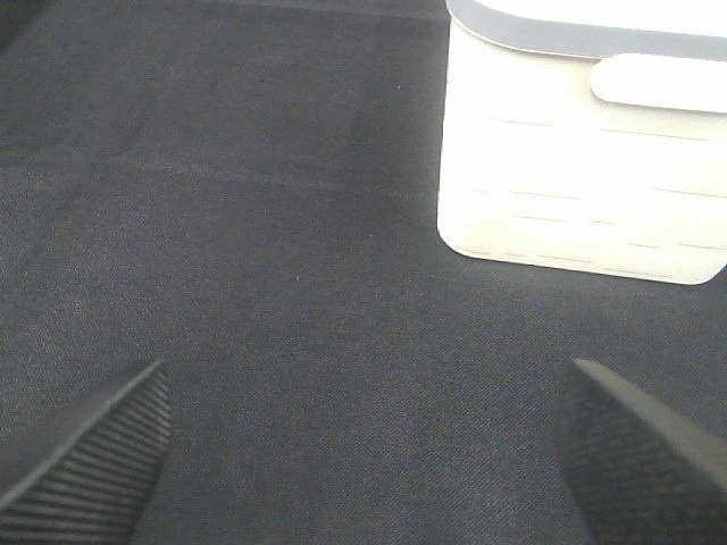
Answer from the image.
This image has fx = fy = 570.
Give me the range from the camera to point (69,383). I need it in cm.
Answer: 38.4 cm
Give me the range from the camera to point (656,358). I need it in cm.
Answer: 40.0 cm
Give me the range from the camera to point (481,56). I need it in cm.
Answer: 29.8 cm
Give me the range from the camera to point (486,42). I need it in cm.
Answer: 29.0 cm
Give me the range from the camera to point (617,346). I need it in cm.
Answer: 40.6 cm
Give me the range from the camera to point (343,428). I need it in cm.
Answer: 36.7 cm
